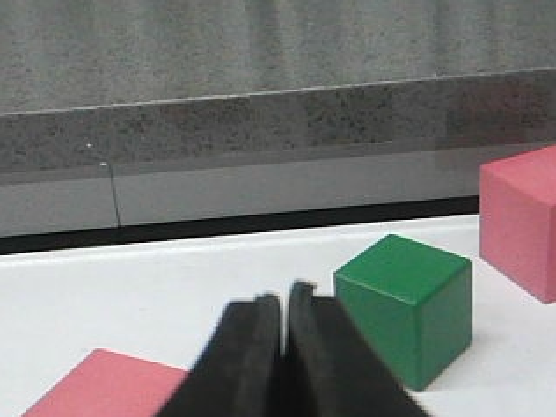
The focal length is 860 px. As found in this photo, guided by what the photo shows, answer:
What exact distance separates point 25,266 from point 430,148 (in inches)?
10.38

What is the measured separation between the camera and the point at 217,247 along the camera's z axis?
0.551 meters

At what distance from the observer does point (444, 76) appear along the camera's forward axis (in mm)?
514

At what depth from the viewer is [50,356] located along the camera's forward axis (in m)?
0.462

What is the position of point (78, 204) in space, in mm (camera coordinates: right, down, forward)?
(-128, -2, 559)

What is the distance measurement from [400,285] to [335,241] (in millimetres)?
145

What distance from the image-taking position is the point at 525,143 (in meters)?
0.529

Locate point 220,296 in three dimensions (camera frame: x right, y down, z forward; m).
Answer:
(-0.033, 0.050, 0.499)

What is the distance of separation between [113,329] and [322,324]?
0.390 metres

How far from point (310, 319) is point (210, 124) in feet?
1.408

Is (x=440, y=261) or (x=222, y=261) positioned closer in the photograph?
(x=440, y=261)

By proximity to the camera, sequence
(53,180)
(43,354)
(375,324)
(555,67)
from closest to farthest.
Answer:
1. (375,324)
2. (43,354)
3. (555,67)
4. (53,180)

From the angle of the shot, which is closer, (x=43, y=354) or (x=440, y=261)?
(x=440, y=261)

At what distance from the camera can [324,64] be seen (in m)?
0.564

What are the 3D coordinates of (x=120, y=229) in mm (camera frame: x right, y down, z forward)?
(-103, 14, 570)

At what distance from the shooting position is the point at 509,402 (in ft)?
1.303

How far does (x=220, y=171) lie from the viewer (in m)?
0.546

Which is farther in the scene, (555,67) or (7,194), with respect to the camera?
(7,194)

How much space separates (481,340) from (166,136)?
22.3cm

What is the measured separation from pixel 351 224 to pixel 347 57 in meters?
0.111

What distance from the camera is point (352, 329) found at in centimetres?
10.0

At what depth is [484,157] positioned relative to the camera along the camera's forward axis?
1.755ft

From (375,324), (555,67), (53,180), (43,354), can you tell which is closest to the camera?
(375,324)
